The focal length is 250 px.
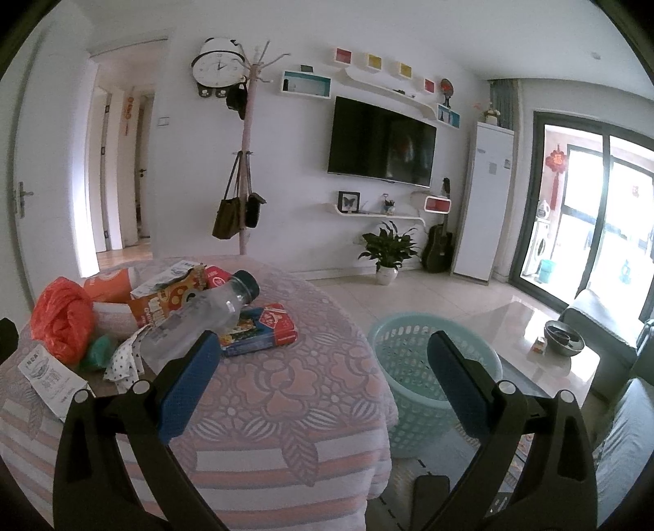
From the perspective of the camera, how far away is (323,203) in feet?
6.370

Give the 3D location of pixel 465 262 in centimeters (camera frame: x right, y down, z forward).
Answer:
(149.7, -4.0, 242.8)

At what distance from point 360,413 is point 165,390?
18.6 centimetres

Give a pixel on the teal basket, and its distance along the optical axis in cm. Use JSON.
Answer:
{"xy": [413, 351], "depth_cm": 52.1}

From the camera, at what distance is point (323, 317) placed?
34.1 cm

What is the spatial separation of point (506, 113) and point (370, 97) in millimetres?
1803

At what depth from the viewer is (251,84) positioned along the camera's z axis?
121.6 cm

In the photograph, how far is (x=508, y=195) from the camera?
211.1 centimetres

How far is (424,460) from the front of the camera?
1.292 ft

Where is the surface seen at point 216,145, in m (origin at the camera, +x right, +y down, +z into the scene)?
(-0.760, -0.832, 1.469)

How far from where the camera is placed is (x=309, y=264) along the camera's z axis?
2.084 metres

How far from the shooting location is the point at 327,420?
0.624 ft

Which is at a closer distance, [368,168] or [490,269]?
[368,168]

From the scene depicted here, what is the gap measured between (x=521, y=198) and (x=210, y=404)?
313.2 centimetres

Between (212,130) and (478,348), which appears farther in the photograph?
(212,130)

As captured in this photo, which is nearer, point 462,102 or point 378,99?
point 378,99

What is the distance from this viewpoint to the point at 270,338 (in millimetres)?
265
